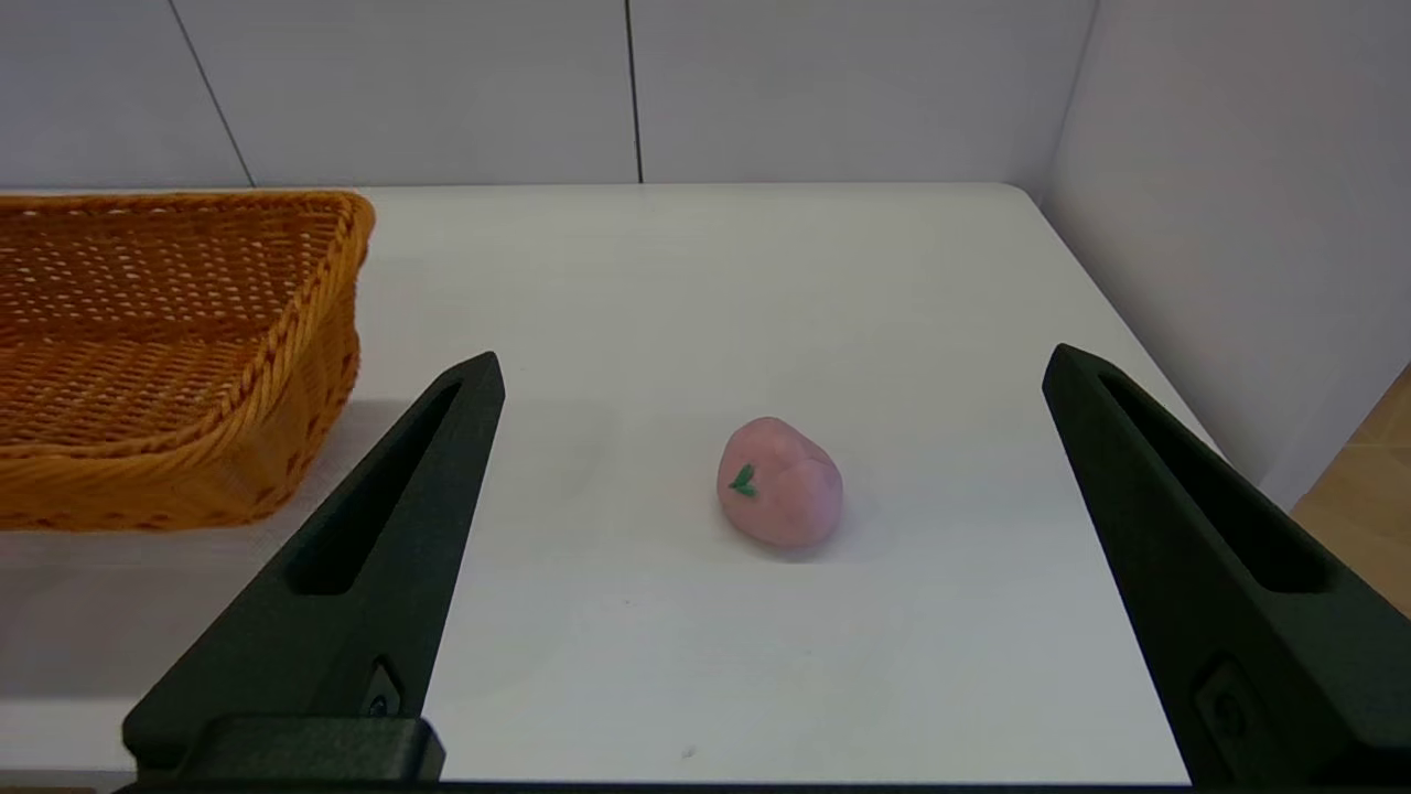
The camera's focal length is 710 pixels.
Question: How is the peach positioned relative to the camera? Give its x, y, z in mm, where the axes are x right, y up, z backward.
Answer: (34, -40, -332)

